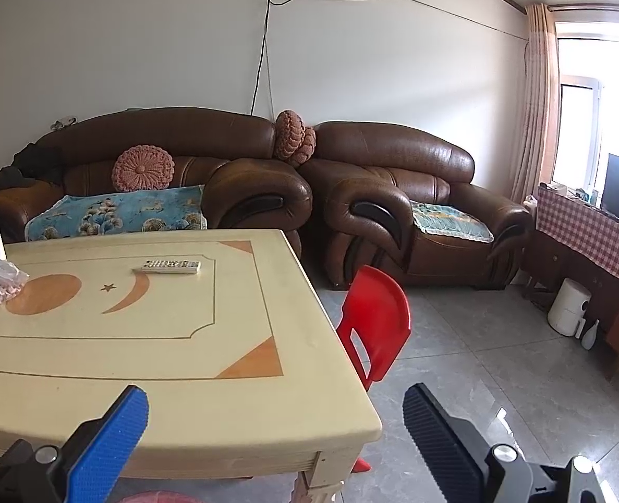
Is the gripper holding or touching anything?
No, its jaws are open with nothing between them.
Is the point at column 114, row 78 or is the red chair near column 375, row 324 the farther one from the camera?
point at column 114, row 78
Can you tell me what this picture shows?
It shows a living room with brown leather sofas along the wall, a cream table with a remote on it, a red chair and a bright window on the right.
Work out how far the cream table near column 174, row 415 is from the camera's viewpoint. I need it in feet. A rough figure will do. Digits only.
1
How long would a straight line from the point at column 14, row 240 to the red chair near column 375, row 324 be? I need it in feet. A rough figure will do. Digits only.
6
Work out how far the point at column 284, row 475 is from the cream table near column 174, row 415. I need it in feet. A rough figure will do. Digits only.
2
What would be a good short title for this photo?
Living room with leather sofas
